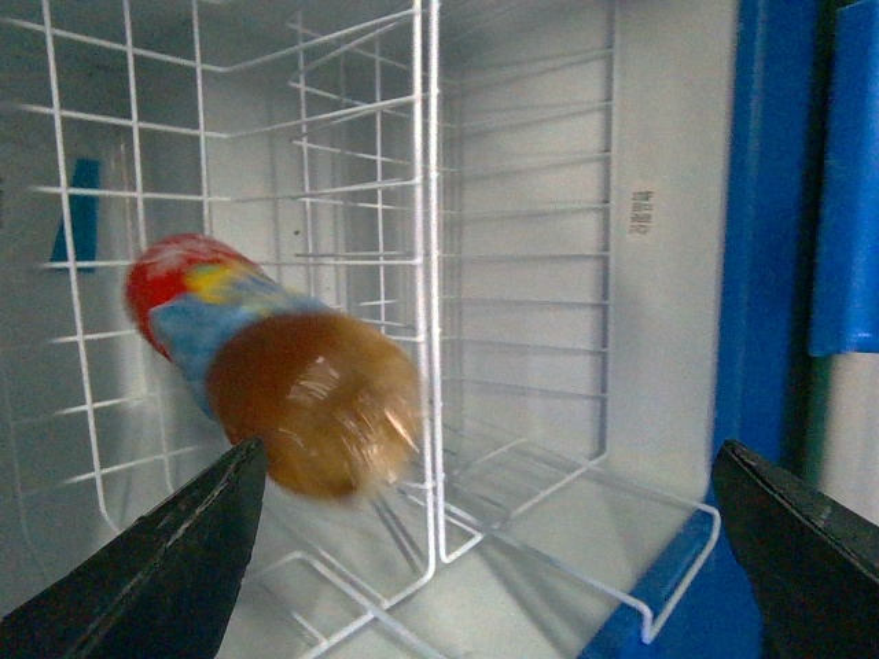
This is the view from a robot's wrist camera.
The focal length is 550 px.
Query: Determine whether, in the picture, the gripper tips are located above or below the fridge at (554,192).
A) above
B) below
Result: B
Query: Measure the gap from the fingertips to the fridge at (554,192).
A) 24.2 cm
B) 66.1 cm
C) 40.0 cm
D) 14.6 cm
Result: C
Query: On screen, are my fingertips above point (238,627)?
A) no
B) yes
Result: B
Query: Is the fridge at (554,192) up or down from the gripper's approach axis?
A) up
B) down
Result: B
